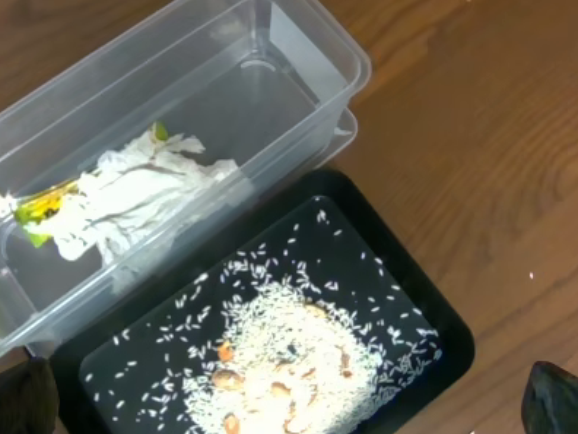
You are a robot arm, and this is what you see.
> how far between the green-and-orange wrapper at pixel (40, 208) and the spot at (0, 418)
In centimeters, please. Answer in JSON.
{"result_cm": 33}
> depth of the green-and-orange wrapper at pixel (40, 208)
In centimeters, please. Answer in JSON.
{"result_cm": 37}
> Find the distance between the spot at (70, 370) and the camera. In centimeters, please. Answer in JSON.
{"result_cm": 36}
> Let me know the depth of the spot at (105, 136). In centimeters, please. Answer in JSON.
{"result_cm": 39}
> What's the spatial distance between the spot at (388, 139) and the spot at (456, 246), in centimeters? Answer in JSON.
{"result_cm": 11}
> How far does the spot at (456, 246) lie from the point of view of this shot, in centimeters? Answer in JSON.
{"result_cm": 41}
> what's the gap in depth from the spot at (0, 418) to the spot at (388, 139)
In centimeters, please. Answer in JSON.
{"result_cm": 35}
